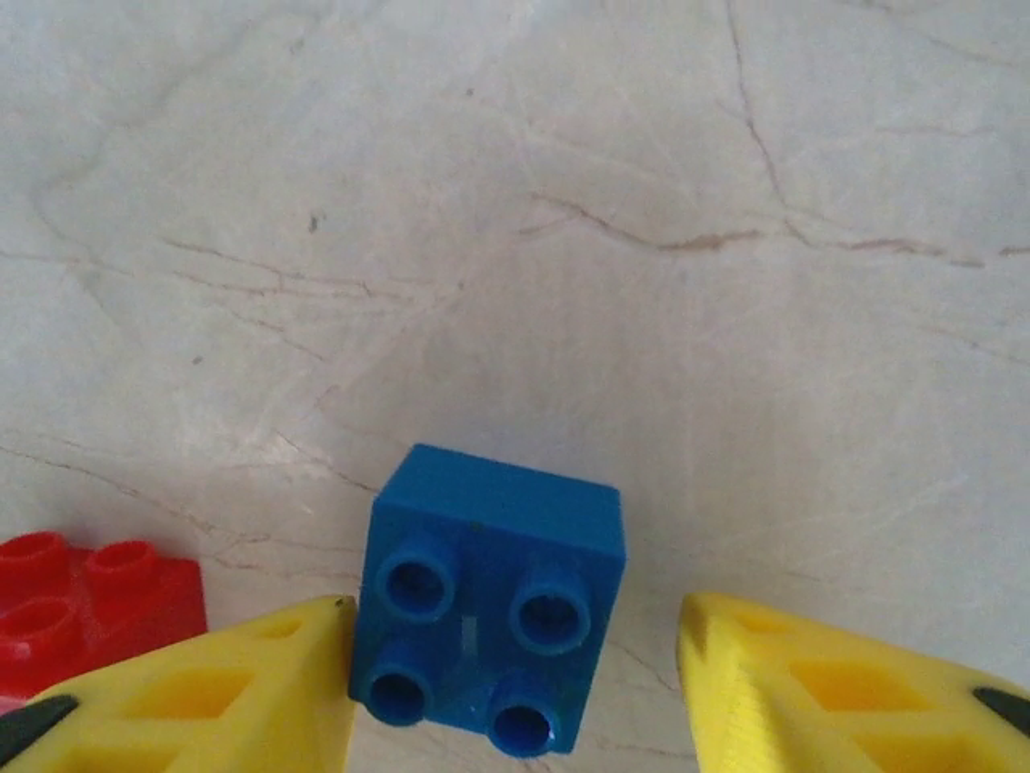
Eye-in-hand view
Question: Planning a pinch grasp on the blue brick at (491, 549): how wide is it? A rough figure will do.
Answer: 30 mm

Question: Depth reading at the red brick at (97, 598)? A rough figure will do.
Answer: 92 mm

